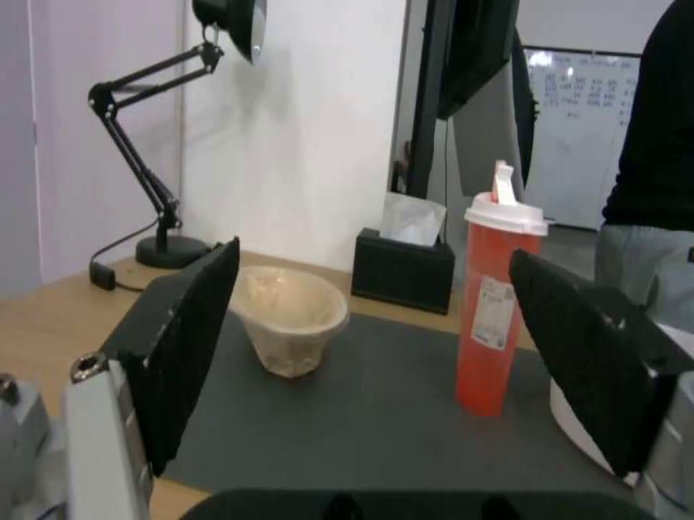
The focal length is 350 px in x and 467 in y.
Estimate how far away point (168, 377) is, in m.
0.083
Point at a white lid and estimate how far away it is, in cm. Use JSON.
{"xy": [510, 215], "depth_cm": 36.7}
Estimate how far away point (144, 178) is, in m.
0.729
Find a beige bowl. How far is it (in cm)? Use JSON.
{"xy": [290, 311], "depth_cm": 51.9}
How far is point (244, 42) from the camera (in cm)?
67.8
